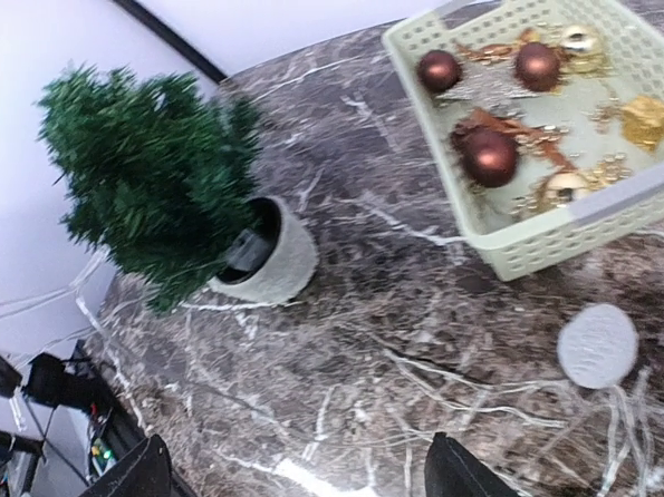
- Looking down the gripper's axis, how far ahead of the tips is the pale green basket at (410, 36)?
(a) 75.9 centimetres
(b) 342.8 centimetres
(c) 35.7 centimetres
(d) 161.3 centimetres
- (c)
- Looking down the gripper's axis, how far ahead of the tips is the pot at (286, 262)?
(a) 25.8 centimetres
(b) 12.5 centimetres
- (a)
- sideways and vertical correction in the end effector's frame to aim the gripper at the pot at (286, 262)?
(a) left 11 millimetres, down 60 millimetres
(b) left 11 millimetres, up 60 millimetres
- (a)
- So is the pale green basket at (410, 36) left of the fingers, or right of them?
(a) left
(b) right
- (b)
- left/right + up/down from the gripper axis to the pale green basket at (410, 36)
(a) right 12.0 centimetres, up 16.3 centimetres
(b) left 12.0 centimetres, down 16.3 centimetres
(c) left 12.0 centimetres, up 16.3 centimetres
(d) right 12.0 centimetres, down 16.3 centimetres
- (a)
